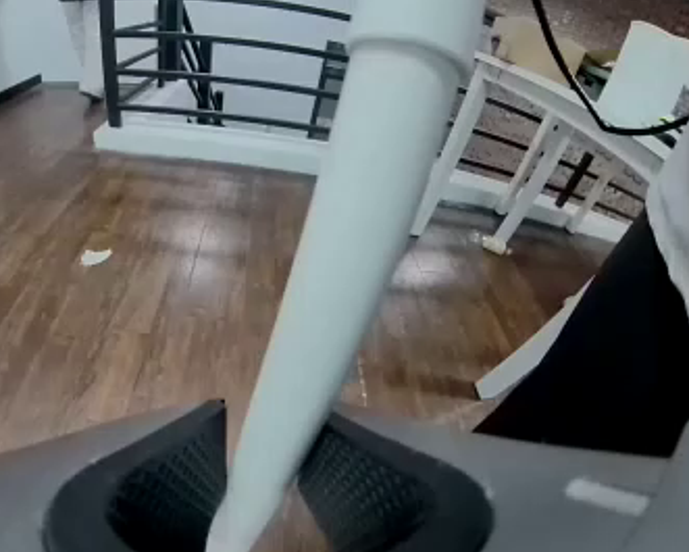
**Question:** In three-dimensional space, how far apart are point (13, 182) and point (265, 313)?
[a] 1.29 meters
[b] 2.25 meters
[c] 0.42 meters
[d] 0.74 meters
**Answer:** a

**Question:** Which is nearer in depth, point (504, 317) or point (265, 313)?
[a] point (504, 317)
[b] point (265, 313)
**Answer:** b

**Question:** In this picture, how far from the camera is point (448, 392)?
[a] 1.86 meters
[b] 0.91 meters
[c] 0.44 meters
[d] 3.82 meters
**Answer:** b

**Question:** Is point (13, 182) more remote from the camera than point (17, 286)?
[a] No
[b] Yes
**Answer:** b

